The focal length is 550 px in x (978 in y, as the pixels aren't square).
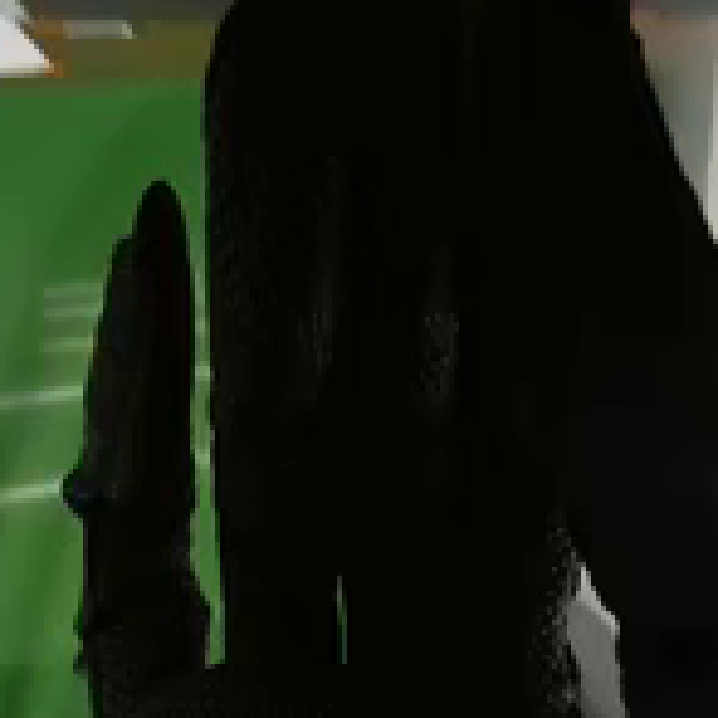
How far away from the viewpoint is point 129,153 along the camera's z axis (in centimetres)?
110.4

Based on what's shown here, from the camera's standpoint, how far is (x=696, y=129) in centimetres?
255.9

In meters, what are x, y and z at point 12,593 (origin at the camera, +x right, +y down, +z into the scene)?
(-0.763, 0.291, 1.150)

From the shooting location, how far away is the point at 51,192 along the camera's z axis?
1065mm

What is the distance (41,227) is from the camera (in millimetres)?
1069

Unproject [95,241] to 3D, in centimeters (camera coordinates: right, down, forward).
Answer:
(-54.7, -13.6, 110.9)

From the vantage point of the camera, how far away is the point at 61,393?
113.3 centimetres

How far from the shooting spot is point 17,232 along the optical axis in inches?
41.48

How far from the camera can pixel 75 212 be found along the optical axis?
3.566 feet

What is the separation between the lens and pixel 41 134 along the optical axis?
1041 mm

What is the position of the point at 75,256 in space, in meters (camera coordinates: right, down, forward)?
(-0.585, -0.119, 1.101)

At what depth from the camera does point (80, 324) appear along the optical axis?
112.9 centimetres
